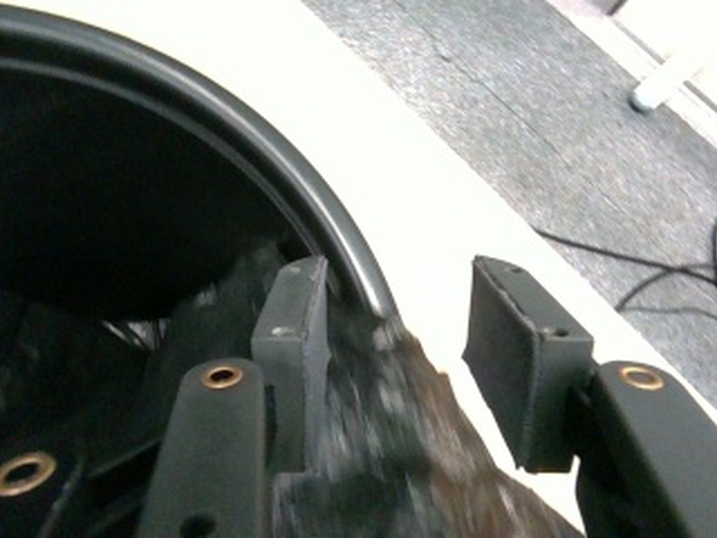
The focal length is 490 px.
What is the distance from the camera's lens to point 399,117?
47.2cm

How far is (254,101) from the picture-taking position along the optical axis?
0.45 metres

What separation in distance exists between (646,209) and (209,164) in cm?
139.3

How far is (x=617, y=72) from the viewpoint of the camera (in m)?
1.42

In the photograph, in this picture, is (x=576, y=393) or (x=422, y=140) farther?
(x=422, y=140)

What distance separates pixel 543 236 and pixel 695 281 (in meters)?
0.42

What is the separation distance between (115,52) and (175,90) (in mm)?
23

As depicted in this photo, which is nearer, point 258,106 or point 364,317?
point 364,317

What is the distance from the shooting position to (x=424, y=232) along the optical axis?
0.44 meters

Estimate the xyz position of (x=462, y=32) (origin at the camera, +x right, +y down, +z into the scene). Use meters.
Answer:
(0.294, -0.666, 1.366)

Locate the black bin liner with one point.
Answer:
(375, 447)

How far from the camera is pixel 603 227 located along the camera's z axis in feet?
4.06

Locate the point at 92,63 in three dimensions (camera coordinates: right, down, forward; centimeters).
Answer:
(-7.6, -5.9, 13.8)

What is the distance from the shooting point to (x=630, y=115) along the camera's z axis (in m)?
1.38

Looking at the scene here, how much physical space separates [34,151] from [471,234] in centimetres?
35.4

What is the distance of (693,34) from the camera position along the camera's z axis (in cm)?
153.0

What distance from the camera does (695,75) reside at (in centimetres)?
147.5

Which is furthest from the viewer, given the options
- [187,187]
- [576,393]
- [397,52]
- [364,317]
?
[397,52]
